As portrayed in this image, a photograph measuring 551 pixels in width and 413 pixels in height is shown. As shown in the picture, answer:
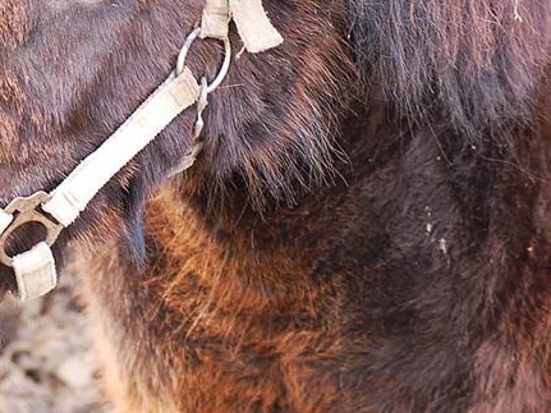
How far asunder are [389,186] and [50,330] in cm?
206

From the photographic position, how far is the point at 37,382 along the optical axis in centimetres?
421

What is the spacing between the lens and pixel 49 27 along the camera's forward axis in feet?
6.94

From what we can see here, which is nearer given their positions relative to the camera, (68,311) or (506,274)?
(506,274)

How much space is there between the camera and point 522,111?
2521 millimetres

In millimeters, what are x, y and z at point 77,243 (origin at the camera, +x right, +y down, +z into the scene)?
(-330, 61, 2342)

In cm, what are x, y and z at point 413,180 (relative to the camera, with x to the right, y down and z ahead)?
(25, -5, 254)

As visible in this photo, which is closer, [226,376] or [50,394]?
[226,376]

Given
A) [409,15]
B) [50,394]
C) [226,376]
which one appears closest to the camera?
[409,15]

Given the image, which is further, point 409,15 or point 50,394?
point 50,394

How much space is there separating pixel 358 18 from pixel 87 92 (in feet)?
1.53

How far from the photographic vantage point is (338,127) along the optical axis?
2479 millimetres

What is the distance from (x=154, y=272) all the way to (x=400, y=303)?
0.47 m

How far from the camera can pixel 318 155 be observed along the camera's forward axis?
244 centimetres

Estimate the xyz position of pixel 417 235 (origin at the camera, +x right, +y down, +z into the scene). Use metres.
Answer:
(0.26, 0.05, 2.55)

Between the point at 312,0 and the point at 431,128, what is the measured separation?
0.37 metres

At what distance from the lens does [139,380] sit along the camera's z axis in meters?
2.81

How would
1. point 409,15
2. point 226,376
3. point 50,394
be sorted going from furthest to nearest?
1. point 50,394
2. point 226,376
3. point 409,15

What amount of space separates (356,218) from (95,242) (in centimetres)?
49

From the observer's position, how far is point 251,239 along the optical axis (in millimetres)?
2564

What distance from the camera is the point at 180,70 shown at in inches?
87.6

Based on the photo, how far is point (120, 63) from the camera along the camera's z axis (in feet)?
7.17

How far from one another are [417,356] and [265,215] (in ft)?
1.26
